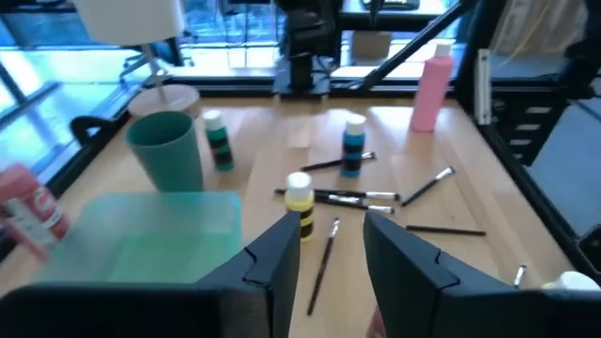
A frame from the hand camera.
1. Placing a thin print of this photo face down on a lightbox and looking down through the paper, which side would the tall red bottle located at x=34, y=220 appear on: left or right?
right
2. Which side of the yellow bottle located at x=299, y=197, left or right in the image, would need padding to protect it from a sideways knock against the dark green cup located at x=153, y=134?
left
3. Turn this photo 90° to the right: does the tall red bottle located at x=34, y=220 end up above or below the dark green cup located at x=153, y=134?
above
